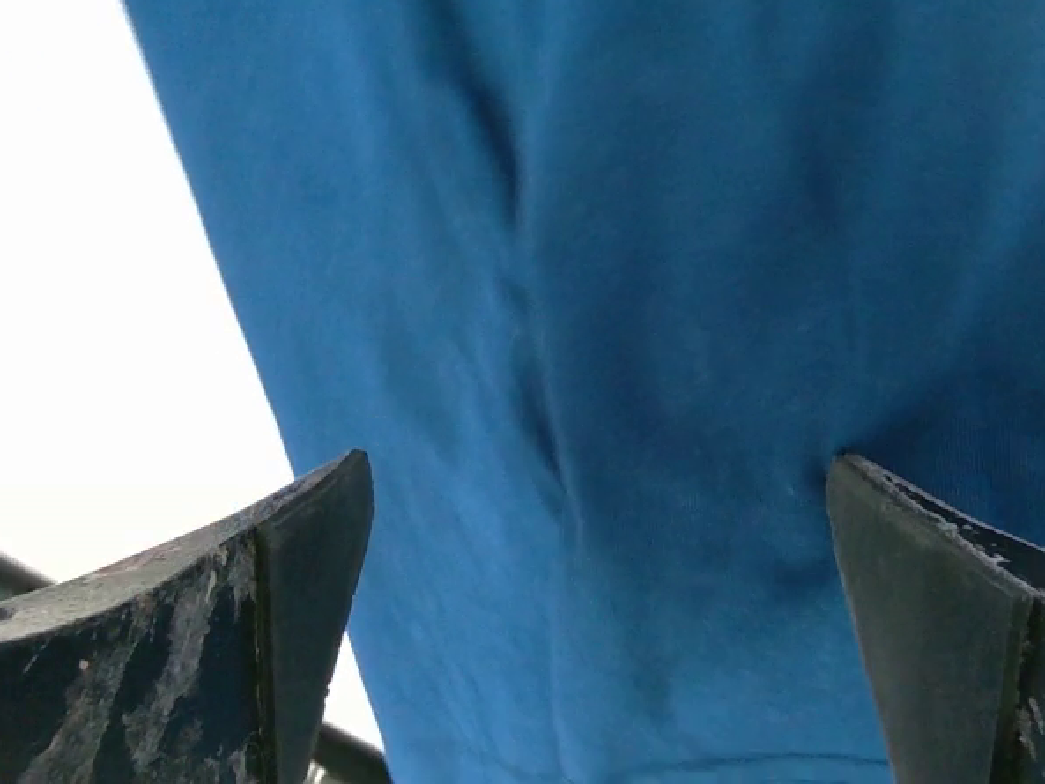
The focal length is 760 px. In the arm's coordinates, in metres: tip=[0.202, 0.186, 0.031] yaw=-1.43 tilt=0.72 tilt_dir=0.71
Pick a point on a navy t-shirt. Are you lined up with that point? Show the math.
Navy t-shirt: at (663, 203)
Where the gripper would land, going straight down: (622, 451)
Error right in the picture ≈ 0.008 m
Error up in the picture ≈ 0.051 m
Picture right, in the arm's axes = (cos(yaw), sin(yaw)) = (cos(-1.43), sin(-1.43)) = (0.140, -0.990)
Picture up, in the arm's axes = (-sin(yaw), cos(yaw)) = (0.990, 0.140)
Move = error right · picture right + error up · picture up = 0.008 · (0.140, -0.990) + 0.051 · (0.990, 0.140) = (0.052, -0.001) m
New position = tip + move = (0.202, 0.186) + (0.052, -0.001) = (0.254, 0.185) m
Distance to move = √(0.052² + (-0.001)²) = 0.052 m
Lined up (within 0.02 m)? 0.052 ≥ 0.02, so no
